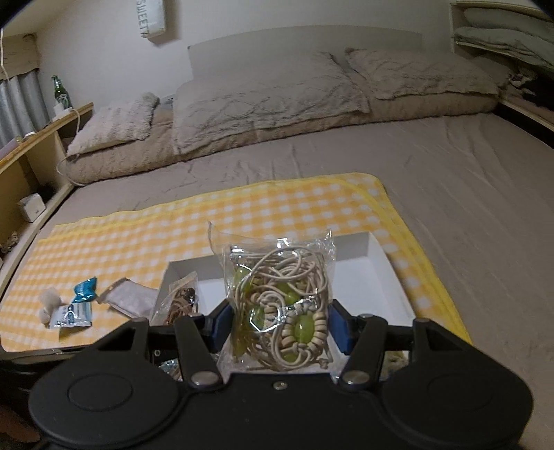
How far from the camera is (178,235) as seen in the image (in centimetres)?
50.8

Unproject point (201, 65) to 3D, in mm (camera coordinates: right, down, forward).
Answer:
(-369, -793, 924)

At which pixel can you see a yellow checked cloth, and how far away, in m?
(242, 214), 0.521 m

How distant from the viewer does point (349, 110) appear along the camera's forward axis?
78.7 centimetres

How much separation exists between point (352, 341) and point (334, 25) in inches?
51.16

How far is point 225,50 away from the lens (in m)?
0.893

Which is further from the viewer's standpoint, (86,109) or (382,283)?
(86,109)

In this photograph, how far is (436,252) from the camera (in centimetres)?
37.3

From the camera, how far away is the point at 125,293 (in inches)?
14.84

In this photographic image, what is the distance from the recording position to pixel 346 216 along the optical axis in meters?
0.476

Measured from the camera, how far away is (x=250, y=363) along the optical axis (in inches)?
4.55

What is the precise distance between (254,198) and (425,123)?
2.334 ft

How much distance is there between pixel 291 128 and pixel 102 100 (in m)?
1.001

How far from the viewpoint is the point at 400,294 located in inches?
11.12

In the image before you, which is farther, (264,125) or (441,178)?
(264,125)

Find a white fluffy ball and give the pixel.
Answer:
(48, 300)

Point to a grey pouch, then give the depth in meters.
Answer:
(130, 299), 0.365 meters

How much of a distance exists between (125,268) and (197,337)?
0.484m

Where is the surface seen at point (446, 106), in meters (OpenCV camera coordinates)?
(0.661, -0.541, 0.781)

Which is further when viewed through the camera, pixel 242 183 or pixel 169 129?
pixel 169 129

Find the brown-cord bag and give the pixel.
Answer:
[180,299]
